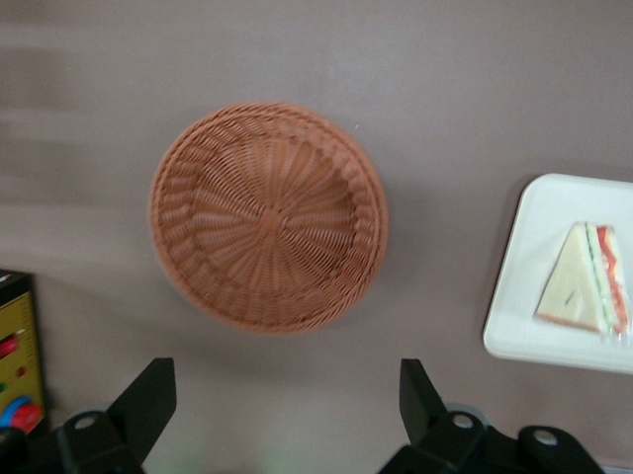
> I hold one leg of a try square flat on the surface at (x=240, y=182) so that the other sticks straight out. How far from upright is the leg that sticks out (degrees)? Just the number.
0
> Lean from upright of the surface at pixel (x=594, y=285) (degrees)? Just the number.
89
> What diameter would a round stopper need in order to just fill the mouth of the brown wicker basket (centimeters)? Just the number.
27.5
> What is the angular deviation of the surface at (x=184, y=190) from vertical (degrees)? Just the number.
36
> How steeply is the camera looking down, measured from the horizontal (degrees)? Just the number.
73
